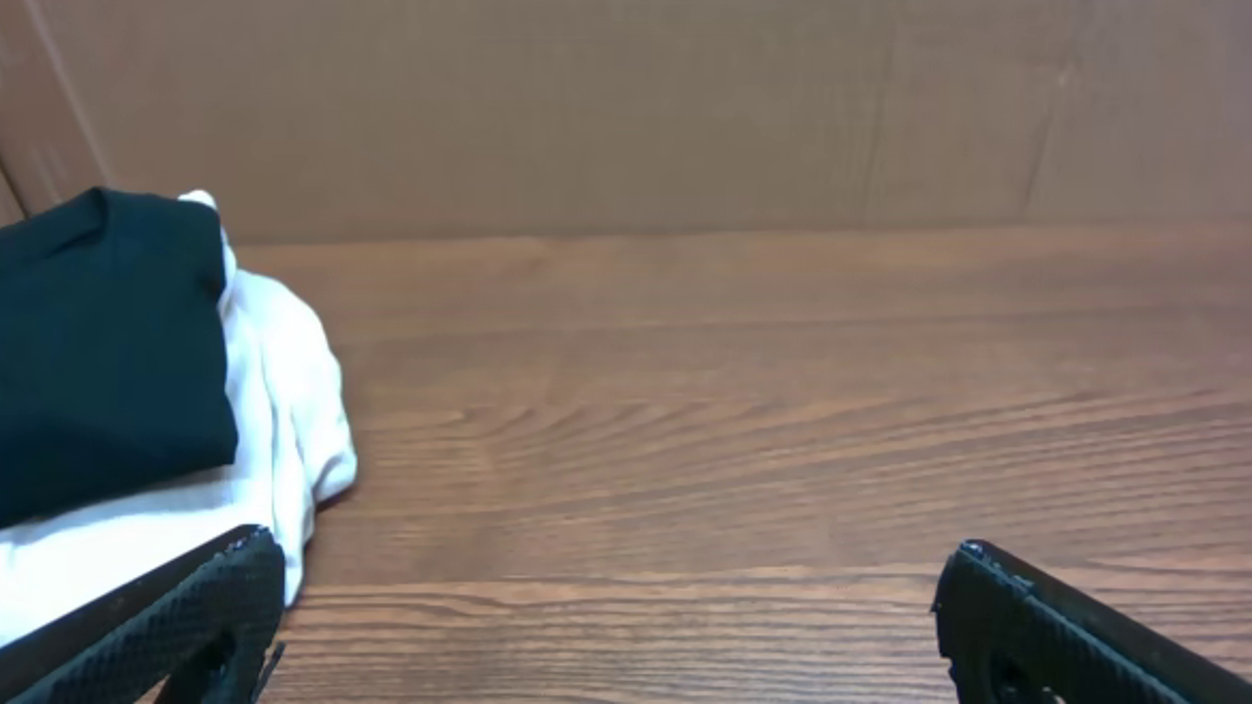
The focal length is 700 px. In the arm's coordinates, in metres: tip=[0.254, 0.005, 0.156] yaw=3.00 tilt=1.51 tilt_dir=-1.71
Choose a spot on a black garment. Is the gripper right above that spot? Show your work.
Black garment: at (80, 405)
Where the gripper would land: below the picture
Error right in the picture: about -0.194 m
Error up in the picture: about 0.132 m
Picture right, in the arm's axes = (cos(yaw), sin(yaw)) = (cos(3.00), sin(3.00)) = (-0.990, 0.141)
Picture up, in the arm's axes = (-sin(yaw), cos(yaw)) = (-0.141, -0.990)
Move = error right * picture right + error up * picture up = -0.194 * (-0.990, 0.141) + 0.132 * (-0.141, -0.990) = (0.173, -0.158) m
Goal = tip + move = (0.254, 0.005) + (0.173, -0.158) = (0.427, -0.153) m
Length of the move = sqrt(0.173^2 + (-0.158)^2) = 0.234 m
Lined up (within 0.02 m)? 0.234 >= 0.02, so no
